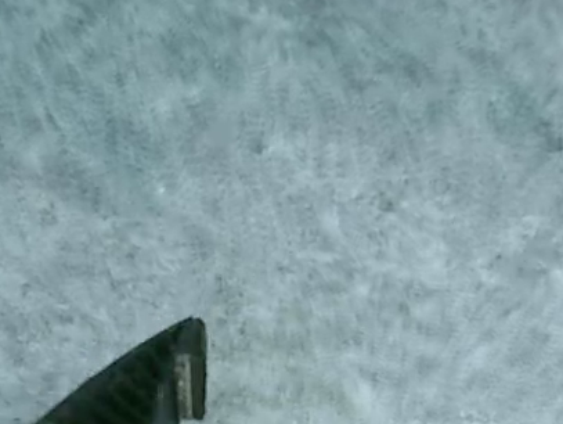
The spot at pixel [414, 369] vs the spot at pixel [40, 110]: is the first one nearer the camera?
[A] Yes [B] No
B
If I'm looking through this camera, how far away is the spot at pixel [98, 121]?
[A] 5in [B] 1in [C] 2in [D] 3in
A
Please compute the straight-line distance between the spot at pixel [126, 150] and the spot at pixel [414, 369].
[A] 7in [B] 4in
B
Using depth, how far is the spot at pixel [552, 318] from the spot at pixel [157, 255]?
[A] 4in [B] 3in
A
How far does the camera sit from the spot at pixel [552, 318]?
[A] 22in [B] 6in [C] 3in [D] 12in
B
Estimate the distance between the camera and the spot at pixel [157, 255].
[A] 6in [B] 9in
A
